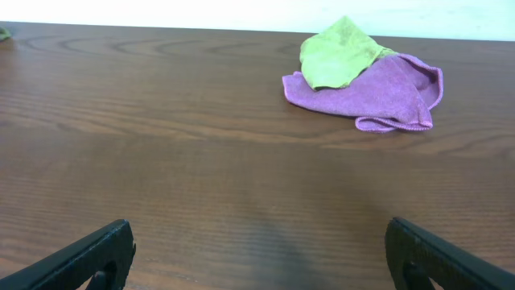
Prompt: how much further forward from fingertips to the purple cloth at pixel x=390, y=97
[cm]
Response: 24.1

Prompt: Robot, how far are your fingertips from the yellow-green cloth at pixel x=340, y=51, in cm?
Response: 39.1

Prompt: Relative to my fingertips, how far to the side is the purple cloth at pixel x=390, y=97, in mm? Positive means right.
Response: +163

